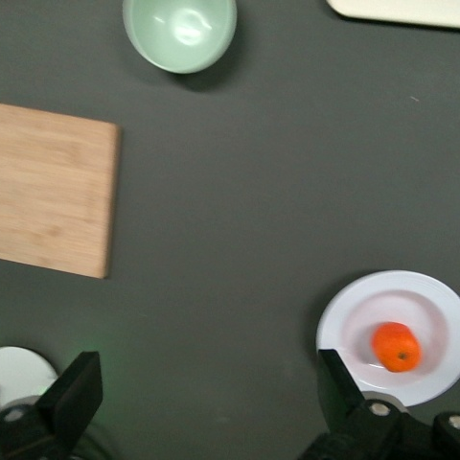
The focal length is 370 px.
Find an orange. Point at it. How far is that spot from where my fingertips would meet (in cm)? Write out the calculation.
Where the fingertips would meet: at (210, 374), depth ≈ 16.4 cm
Orange: at (396, 345), depth ≈ 52.0 cm
Forward = object depth - fingertip depth = 52.0 - 16.4 = 35.6 cm
Right of the fingertips ≈ 23.9 cm
Down from the fingertips ≈ 9.5 cm
Distance = √(forward² + right² + down²) = √(35.6² + 23.9² + 9.5²) = 43.9 cm
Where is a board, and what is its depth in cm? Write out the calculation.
Position in the image: (18, 177)
Edges: (2, 258), (28, 109)
Size in the image = √((28 - 2)² + (258 - 109)²) = 151 px
True size ≈ 23.9 cm
Distance = focal length × true size / size in the image = 370 × 23.9 / 151 = 58.6 cm
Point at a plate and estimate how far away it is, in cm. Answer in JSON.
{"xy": [413, 299], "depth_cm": 54.4}
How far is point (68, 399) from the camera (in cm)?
12.1
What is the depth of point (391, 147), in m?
0.52
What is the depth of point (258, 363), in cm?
60.5
